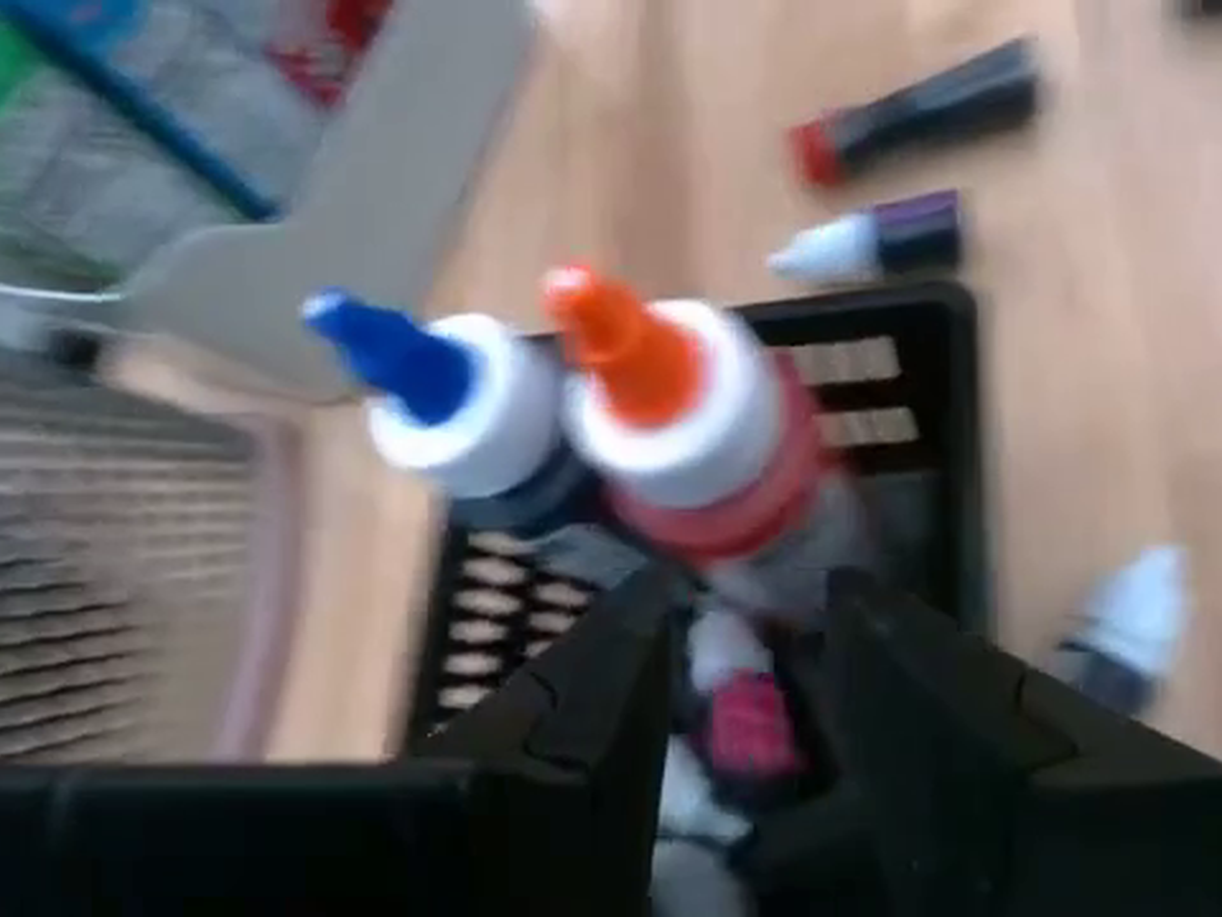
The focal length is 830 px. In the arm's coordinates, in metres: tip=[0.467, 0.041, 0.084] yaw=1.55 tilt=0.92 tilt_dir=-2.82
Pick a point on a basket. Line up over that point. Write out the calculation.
Basket: at (879, 342)
Where the gripper would land: (885, 726)
Offset right in the image ≈ 0.017 m
Offset up in the image ≈ 0.061 m
Image right, in the arm's axes = (cos(yaw), sin(yaw)) = (cos(1.55), sin(1.55)) = (0.021, 1.000)
Image up, in the arm's axes = (-sin(yaw), cos(yaw)) = (-1.000, 0.021)
Move = offset right × image right + offset up × image up = 0.017 × (0.021, 1.000) + 0.061 × (-1.000, 0.021) = (-0.061, 0.018) m
New position = tip + move = (0.467, 0.041) + (-0.061, 0.018) = (0.406, 0.059) m
Distance to move = √((-0.061)² + 0.018²) = 0.064 m
Lined up before moving (within 0.02 m)? 0.064 ≥ 0.02, so no
